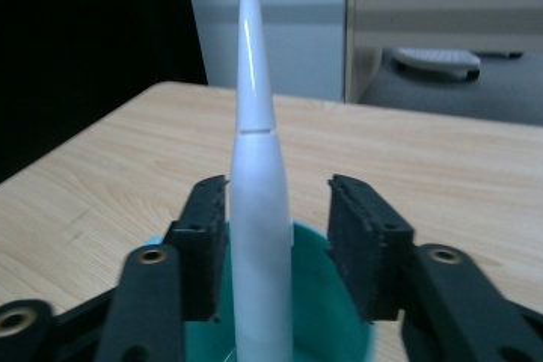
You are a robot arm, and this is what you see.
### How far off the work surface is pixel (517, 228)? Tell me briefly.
Its height is 0.0 inches.

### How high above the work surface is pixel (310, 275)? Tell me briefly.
Its height is 2.0 inches.

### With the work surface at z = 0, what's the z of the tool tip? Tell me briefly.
The tips are 5.1 inches up.

